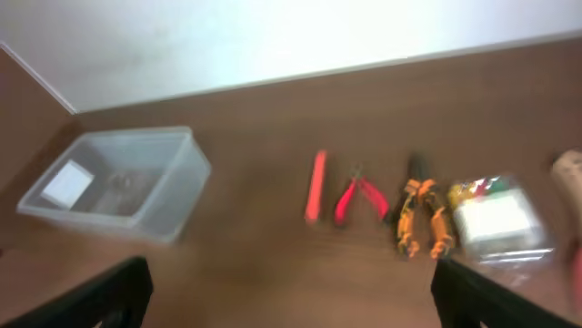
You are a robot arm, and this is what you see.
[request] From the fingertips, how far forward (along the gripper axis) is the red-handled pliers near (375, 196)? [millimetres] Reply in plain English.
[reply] Along the gripper's pointing direction, the red-handled pliers near (375, 196) lies ahead of the fingertips by 297 millimetres.
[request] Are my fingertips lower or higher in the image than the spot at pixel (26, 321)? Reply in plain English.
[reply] The fingertips are higher in the image.
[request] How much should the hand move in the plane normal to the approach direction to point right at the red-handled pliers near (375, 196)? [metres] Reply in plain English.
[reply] Aligning the claw with the red-handled pliers near (375, 196) in the gripper's frame takes 0.123 metres right and 0.150 metres down.
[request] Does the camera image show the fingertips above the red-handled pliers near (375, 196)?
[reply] No.
